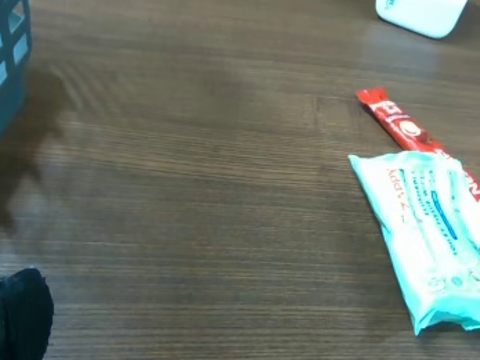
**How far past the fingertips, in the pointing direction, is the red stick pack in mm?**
About 245 millimeters, forward only.

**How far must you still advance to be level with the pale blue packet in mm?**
Around 125 millimeters to go.

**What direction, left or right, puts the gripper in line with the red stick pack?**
It's right for the red stick pack.

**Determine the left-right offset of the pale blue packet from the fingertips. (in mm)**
That's 96 millimeters right.

